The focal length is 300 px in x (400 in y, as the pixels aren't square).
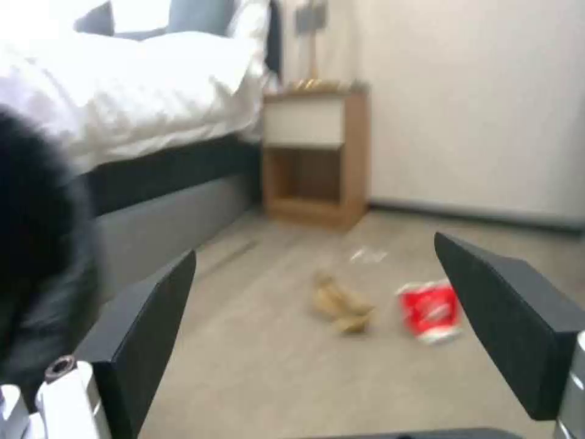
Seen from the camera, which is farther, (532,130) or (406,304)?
(532,130)

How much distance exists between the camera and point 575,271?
2.991 feet

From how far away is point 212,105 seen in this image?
1.071 m

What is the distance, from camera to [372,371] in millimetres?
598

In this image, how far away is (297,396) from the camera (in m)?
0.551

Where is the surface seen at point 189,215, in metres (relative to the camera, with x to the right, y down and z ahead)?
(-0.379, 0.002, 1.106)

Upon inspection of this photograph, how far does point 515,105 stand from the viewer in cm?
114.1

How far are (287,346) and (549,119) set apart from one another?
1156 mm

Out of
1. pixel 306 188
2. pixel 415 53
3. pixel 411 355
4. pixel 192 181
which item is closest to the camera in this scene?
pixel 411 355

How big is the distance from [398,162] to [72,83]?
4.026 ft

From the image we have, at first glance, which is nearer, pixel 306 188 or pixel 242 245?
pixel 242 245

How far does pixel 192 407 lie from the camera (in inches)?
21.13

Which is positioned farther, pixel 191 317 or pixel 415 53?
pixel 415 53

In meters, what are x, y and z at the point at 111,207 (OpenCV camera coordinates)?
(-0.517, -0.016, 0.852)

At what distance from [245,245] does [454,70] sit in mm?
1002

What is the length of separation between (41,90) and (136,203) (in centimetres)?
33.2

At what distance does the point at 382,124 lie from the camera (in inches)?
55.13

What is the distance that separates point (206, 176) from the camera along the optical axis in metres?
1.187

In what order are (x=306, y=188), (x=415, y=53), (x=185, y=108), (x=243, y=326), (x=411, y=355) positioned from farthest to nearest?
(x=306, y=188) → (x=415, y=53) → (x=185, y=108) → (x=243, y=326) → (x=411, y=355)

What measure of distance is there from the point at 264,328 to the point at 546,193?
3.785 ft

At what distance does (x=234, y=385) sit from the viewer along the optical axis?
0.578 m

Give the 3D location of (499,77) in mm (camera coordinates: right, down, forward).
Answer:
(800, -397, 1148)

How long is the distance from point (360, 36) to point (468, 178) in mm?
675
